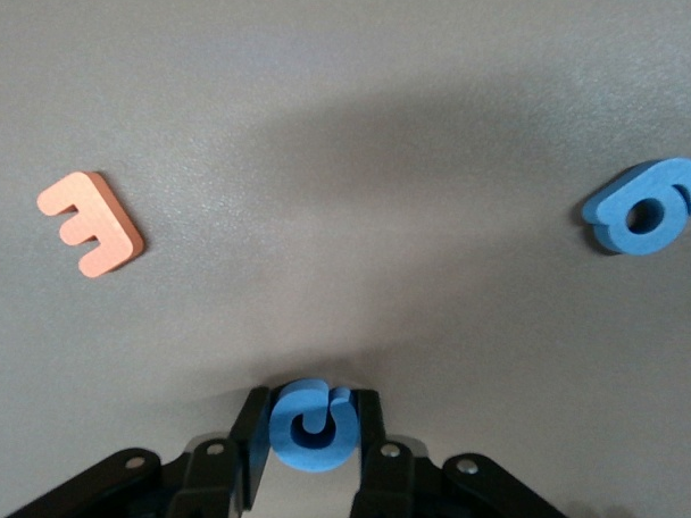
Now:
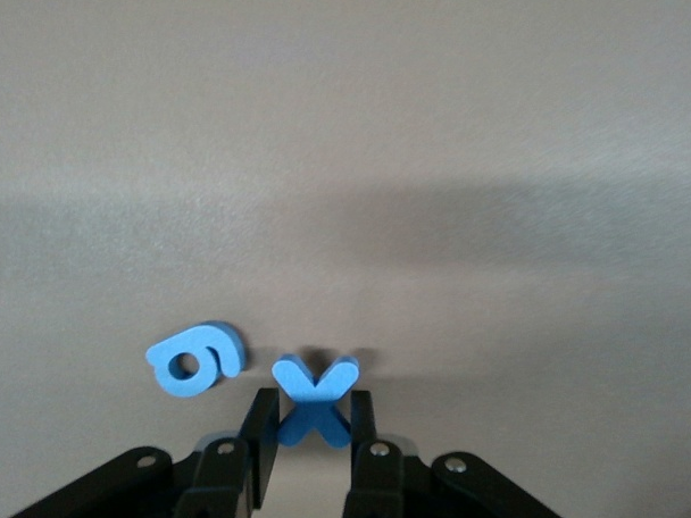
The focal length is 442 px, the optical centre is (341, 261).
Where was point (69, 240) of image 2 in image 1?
[462, 97]
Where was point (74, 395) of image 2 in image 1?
[486, 291]
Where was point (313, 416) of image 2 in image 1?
moved
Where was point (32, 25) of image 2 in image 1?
out of view
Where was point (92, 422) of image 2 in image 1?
[511, 317]
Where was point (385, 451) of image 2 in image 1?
on the gripper
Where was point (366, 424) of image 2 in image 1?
on the gripper
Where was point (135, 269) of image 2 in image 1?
[550, 117]
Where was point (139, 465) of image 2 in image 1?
on the gripper
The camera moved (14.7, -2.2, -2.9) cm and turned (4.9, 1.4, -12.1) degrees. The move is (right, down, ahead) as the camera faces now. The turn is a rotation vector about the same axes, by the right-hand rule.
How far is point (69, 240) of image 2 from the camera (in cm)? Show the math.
Same point in image 1: (462, 97)
Lens distortion: small
Without the rotation = (462, 97) rotated by (-4.9, -1.4, 12.1) degrees = (474, 166)
Disparity in x = 474 - 69 = 405 px
Pixels from centre = 474 - 341 = 133 px
Depth = (focal length * move right - pixels from centre * move ahead) / disparity = (442 * 14.7 - 133 * (-2.9)) / 405 = (6497.4 - (-385.7)) / 405 = 6883.1 / 405 = 17.0 cm
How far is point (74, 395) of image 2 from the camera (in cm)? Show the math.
Same point in image 1: (486, 291)
Lens distortion: small
Without the rotation = (486, 291) rotated by (-4.9, -1.4, 12.1) degrees = (462, 358)
Disparity in x = 462 - 74 = 388 px
Pixels from centre = 462 - 341 = 121 px
Depth = (focal length * move right - pixels from centre * move ahead) / disparity = (442 * 14.7 - 121 * (-2.9)) / 388 = (6497.4 - (-350.9)) / 388 = 6848.3 / 388 = 17.7 cm
